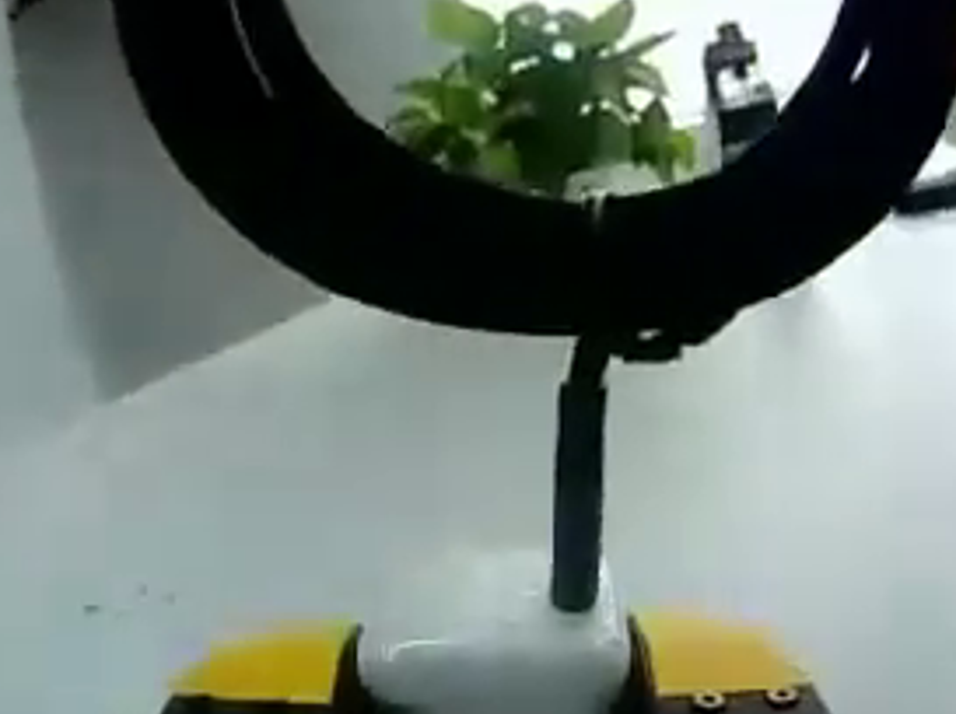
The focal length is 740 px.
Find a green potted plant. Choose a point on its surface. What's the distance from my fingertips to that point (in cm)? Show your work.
Where the fingertips would meet: at (460, 567), depth ≈ 12.4 cm
Green potted plant: at (548, 103), depth ≈ 79.7 cm
Forward = object depth - fingertip depth = 79.7 - 12.4 = 67.3 cm
Right of the fingertips ≈ 8.3 cm
Down from the fingertips ≈ -24.7 cm
Distance = √(forward² + right² + down²) = √(67.3² + 8.3² + (-24.7)²) = 72.2 cm
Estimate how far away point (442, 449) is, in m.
0.464
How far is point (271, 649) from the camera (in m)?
0.096
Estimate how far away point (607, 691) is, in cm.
8.7
